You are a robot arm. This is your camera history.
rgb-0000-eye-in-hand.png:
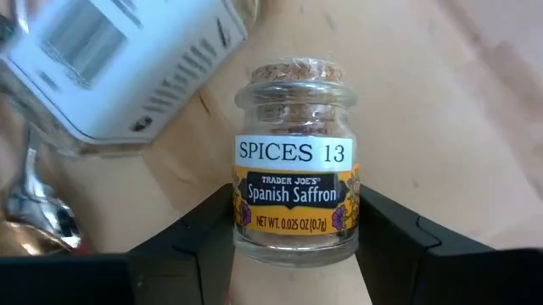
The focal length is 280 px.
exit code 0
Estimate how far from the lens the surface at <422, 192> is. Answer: Around 0.113m.
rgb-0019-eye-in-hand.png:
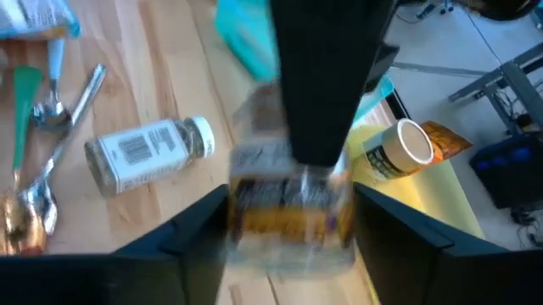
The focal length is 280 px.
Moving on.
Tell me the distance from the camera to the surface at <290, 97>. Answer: Its depth is about 0.076m.
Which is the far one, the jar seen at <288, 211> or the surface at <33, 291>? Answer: The jar seen at <288, 211> is the more distant one.
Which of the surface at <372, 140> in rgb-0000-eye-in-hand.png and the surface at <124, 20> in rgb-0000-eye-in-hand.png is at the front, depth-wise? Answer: It looks like the surface at <124, 20> in rgb-0000-eye-in-hand.png is nearer.
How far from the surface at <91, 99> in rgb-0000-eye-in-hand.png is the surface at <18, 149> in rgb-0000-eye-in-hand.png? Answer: Estimated: 0.084m.
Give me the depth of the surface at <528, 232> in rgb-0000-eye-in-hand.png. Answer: Depth: 0.108m.
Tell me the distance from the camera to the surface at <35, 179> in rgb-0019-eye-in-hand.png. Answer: Estimated at 0.238m.
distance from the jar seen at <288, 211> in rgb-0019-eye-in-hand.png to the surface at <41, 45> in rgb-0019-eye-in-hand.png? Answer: Roughly 0.357m.
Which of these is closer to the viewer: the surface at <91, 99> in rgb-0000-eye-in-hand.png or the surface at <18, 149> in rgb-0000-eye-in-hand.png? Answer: Looks like the surface at <91, 99> in rgb-0000-eye-in-hand.png.
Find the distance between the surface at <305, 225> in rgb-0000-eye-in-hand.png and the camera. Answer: It's about 0.075m away.
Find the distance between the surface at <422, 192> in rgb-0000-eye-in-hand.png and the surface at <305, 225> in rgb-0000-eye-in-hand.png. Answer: About 0.065m, straight-line.
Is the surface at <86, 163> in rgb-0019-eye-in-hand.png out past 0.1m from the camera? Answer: Yes
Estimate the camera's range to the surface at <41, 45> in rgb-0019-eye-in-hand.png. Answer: Estimated at 0.294m.
